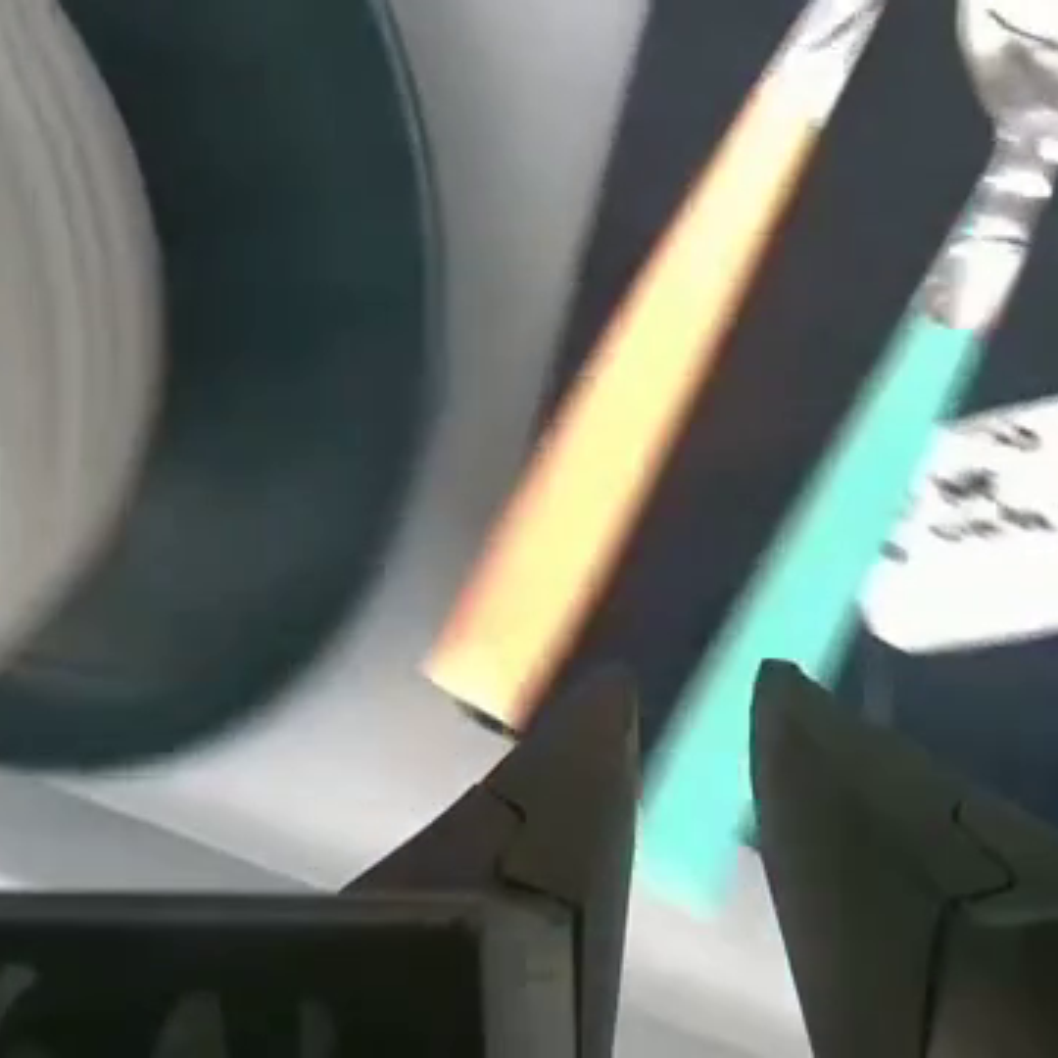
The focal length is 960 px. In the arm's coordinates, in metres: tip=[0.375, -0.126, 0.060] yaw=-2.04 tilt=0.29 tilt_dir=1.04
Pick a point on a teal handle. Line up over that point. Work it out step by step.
Teal handle: pixel (833, 559)
Where the gripper would land: (760, 541)
Offset right in the image ≈ 0.013 m
Offset up in the image ≈ -0.003 m
Image right, in the arm's axes = (cos(yaw), sin(yaw)) = (cos(-2.04), sin(-2.04)) = (-0.452, -0.892)
Image up, in the arm's axes = (-sin(yaw), cos(yaw)) = (0.892, -0.452)
Move = offset right × image right + offset up × image up = 0.013 × (-0.452, -0.892) + (-0.003) × (0.892, -0.452) = (-0.009, -0.010) m
New position = tip + move = (0.375, -0.126) + (-0.009, -0.010) = (0.366, -0.136) m
Length of the move = √((-0.009)² + (-0.010)²) = 0.013 m
Lined up to begin with (within 0.02 m)? 0.013 < 0.02, so yes
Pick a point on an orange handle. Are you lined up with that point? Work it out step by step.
Orange handle: pixel (612, 442)
Where the gripper would land: (760, 541)
Offset right in the image ≈ -0.025 m
Offset up in the image ≈ 0.014 m
Image right, in the arm's axes = (cos(yaw), sin(yaw)) = (cos(-2.04), sin(-2.04)) = (-0.452, -0.892)
Image up, in the arm's axes = (-sin(yaw), cos(yaw)) = (0.892, -0.452)
Move = offset right × image right + offset up × image up = -0.025 × (-0.452, -0.892) + 0.014 × (0.892, -0.452) = (0.024, 0.016) m
New position = tip + move = (0.375, -0.126) + (0.024, 0.016) = (0.399, -0.110) m
Length of the move = √(0.024² + 0.016²) = 0.029 m
Lined up (within 0.02 m)? 0.029 ≥ 0.02, so no
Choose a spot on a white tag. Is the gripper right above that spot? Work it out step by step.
White tag: pixel (1038, 524)
Where the gripper would land: (760, 541)
Offset right in the image ≈ 0.042 m
Offset up in the image ≈ 0.005 m
Image right, in the arm's axes = (cos(yaw), sin(yaw)) = (cos(-2.04), sin(-2.04)) = (-0.452, -0.892)
Image up, in the arm's axes = (-sin(yaw), cos(yaw)) = (0.892, -0.452)
Move = offset right × image right + offset up × image up = 0.042 × (-0.452, -0.892) + 0.005 × (0.892, -0.452) = (-0.015, -0.040) m
New position = tip + move = (0.375, -0.126) + (-0.015, -0.040) = (0.360, -0.166) m
Length of the move = √((-0.015)² + (-0.040)²) = 0.043 m
Lined up (within 0.02 m)? 0.043 ≥ 0.02, so no
